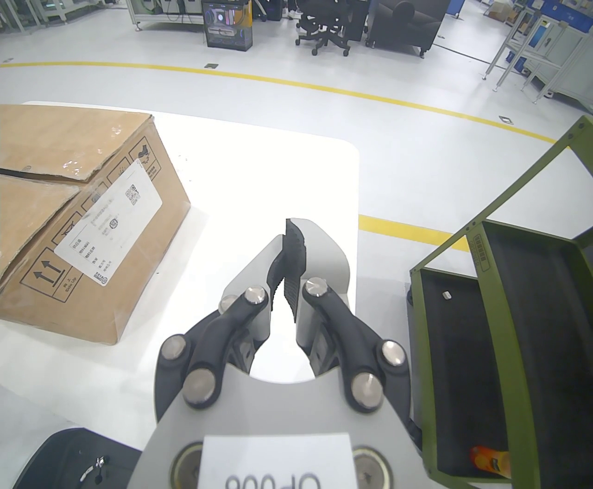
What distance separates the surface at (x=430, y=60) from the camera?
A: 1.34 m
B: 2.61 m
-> B
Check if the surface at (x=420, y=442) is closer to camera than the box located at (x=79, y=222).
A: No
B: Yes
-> A
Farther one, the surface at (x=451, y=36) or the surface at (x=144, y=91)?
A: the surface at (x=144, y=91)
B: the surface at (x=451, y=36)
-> B
